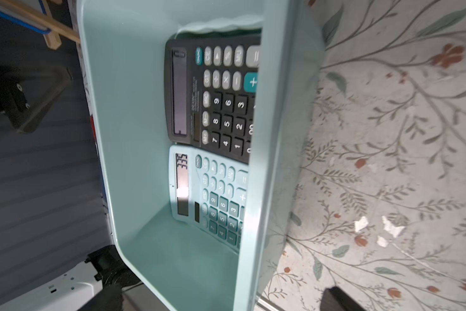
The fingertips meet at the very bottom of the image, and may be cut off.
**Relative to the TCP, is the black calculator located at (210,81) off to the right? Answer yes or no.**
no

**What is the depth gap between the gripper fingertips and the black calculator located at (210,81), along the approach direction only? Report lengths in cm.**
I'd say 19.2 cm.

